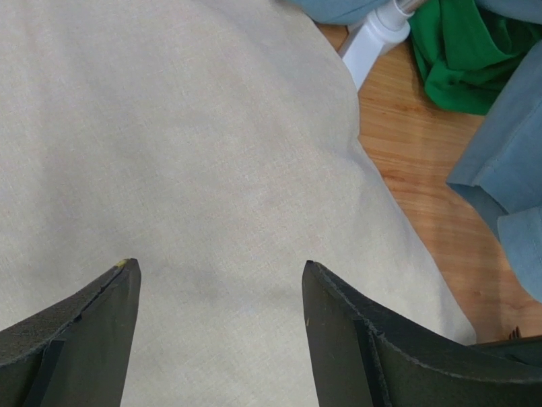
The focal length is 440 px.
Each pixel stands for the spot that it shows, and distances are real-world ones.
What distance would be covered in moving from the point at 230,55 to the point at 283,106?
60 millimetres

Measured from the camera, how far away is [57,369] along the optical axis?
0.071m

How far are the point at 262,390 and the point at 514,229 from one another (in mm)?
203

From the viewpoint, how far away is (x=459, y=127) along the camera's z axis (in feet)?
1.612

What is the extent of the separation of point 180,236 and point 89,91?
0.392 feet

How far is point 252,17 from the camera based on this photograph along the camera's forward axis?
380 millimetres

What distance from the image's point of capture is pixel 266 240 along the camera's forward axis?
0.345 meters

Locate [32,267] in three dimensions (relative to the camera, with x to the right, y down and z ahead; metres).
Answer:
(-0.149, 0.040, 0.256)

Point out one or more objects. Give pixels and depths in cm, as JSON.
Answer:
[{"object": "napkin", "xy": [38, 143], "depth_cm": 27.1}]

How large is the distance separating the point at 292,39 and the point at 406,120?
14.4 centimetres

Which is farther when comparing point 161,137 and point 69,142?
point 161,137

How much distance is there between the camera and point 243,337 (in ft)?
1.046

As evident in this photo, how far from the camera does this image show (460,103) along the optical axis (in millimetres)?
451

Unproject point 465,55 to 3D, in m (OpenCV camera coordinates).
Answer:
(0.170, -0.130, 0.410)

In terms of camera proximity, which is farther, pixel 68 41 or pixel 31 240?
pixel 68 41

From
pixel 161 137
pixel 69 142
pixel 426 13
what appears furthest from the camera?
pixel 426 13

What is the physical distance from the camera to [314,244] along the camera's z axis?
367 millimetres

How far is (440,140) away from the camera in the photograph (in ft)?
1.551
